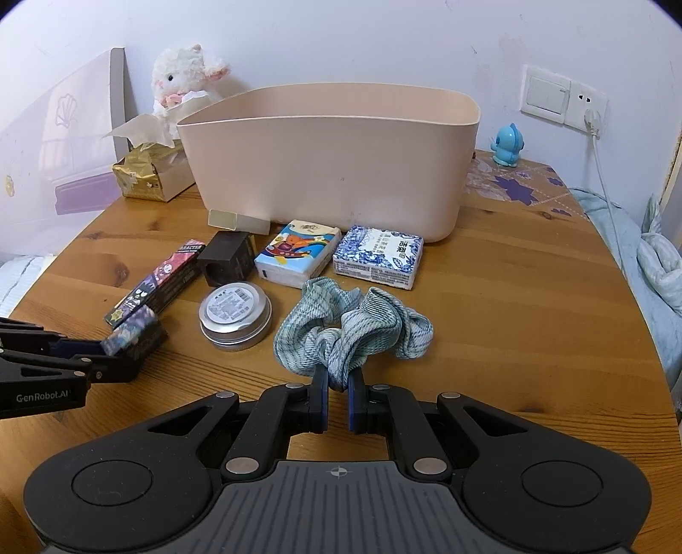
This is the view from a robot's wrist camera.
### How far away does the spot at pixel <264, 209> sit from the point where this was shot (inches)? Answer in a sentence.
The spot at pixel <264, 209> has a depth from the camera of 11.6 inches.

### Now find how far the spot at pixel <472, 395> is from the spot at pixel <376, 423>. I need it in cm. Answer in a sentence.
As the crow flies, the spot at pixel <376, 423> to the spot at pixel <472, 395> is 11.5 centimeters.

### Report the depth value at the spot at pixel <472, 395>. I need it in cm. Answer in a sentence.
The spot at pixel <472, 395> appears at a camera distance of 18.0 centimeters.

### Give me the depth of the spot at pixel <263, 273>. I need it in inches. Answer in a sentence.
The depth of the spot at pixel <263, 273> is 10.1 inches.

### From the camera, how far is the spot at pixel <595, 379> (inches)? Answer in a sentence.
The spot at pixel <595, 379> lies at roughly 6.8 inches from the camera.

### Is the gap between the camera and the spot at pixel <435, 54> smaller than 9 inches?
no

